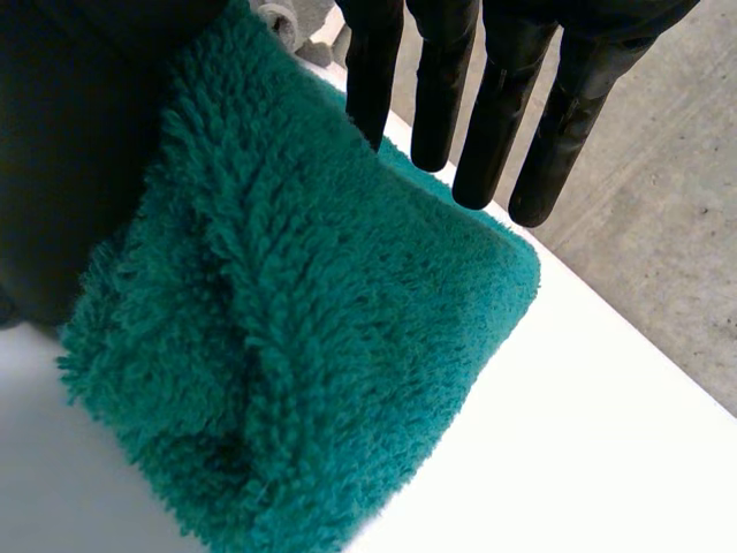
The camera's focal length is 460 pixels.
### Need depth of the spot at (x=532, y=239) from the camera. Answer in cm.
63.1 cm

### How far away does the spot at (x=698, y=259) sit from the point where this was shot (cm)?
53.2 cm

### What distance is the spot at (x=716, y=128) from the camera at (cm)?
52.3 cm

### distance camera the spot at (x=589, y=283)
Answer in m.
0.605 m

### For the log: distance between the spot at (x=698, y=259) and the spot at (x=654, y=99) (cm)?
20.5 cm

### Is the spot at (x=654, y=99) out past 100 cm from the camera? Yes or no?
No

